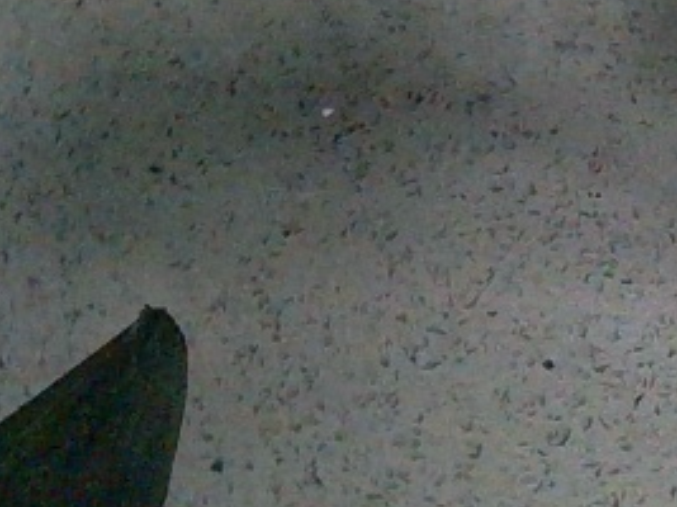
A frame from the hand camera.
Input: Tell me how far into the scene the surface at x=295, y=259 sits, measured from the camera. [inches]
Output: 9.6 inches.
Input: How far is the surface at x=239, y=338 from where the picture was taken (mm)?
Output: 242 millimeters.
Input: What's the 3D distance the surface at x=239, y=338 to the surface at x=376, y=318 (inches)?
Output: 1.2 inches.
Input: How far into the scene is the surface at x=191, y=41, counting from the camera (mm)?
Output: 255 millimeters.
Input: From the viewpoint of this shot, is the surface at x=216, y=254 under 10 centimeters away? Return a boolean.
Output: False
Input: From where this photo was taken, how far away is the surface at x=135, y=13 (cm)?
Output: 25.8 centimeters.
